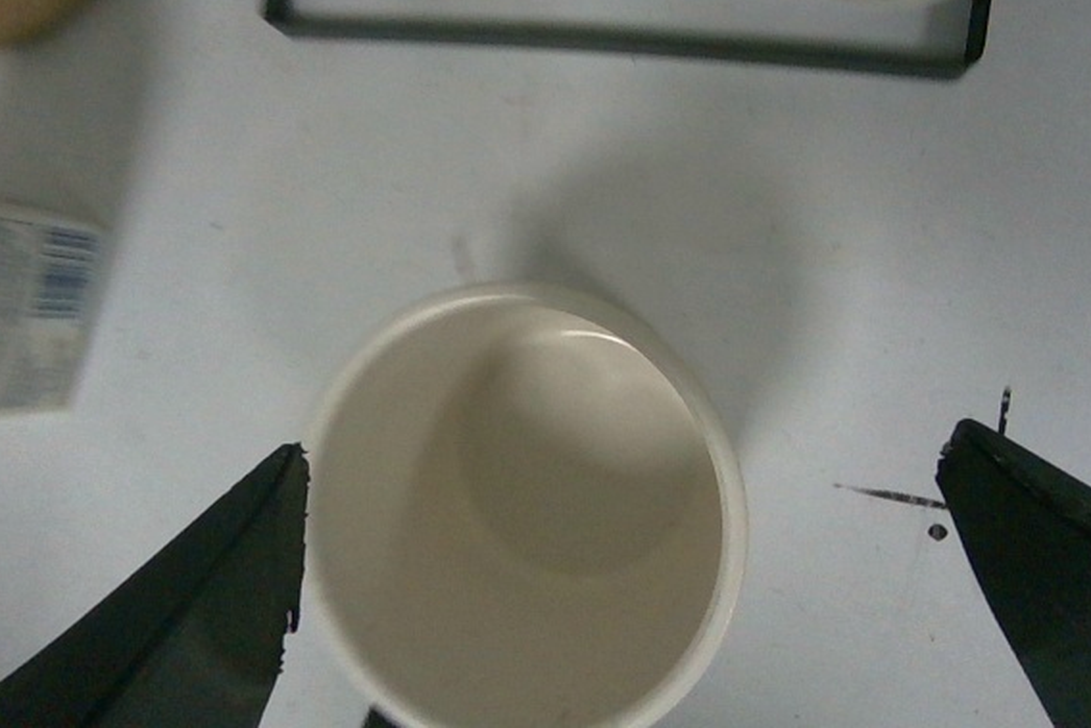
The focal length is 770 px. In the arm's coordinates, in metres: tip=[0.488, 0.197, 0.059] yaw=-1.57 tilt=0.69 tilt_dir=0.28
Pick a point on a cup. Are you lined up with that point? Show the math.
Cup: at (527, 517)
Spot straight below the gripper: (652, 411)
Offset right in the image ≈ -0.038 m
Offset up in the image ≈ -0.033 m
Image right, in the arm's axes = (cos(yaw), sin(yaw)) = (cos(-1.57), sin(-1.57)) = (0.001, -1.000)
Image up, in the arm's axes = (-sin(yaw), cos(yaw)) = (1.000, 0.001)
Move = offset right · image right + offset up · image up = -0.038 · (0.001, -1.000) + (-0.033) · (1.000, 0.001) = (-0.033, 0.038) m
Target = tip + move = (0.488, 0.197) + (-0.033, 0.038) = (0.455, 0.235) m
Distance to move = √((-0.033)² + 0.038²) = 0.050 m
Lined up (within 0.02 m)? 0.050 ≥ 0.02, so no
